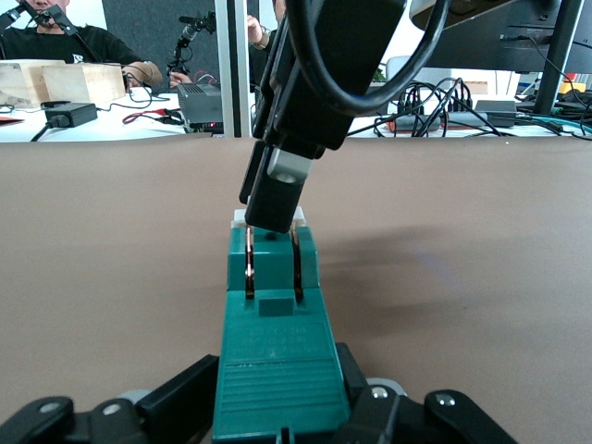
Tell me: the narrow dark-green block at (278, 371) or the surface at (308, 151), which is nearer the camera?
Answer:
The narrow dark-green block at (278, 371)
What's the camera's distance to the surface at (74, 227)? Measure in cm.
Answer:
28 cm
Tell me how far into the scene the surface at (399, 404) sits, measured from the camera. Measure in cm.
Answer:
11 cm
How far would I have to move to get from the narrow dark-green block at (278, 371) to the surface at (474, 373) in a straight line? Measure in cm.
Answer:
10 cm
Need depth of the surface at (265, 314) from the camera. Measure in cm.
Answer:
14 cm
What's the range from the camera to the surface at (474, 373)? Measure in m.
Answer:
0.16 m
